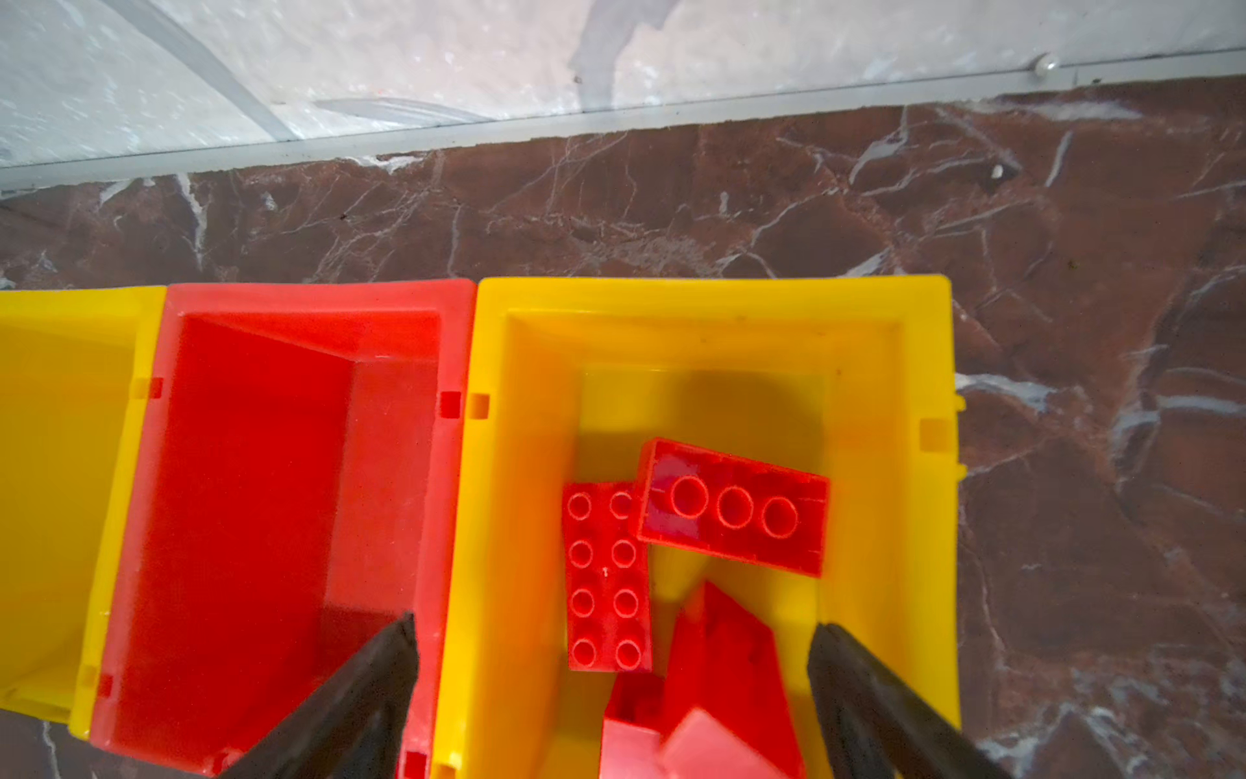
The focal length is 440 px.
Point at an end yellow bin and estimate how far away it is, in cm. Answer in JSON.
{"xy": [828, 401], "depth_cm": 16.5}
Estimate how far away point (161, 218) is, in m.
0.27
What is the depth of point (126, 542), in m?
0.14
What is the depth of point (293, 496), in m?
0.19
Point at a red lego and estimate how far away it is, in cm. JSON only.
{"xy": [729, 507], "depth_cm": 14.3}
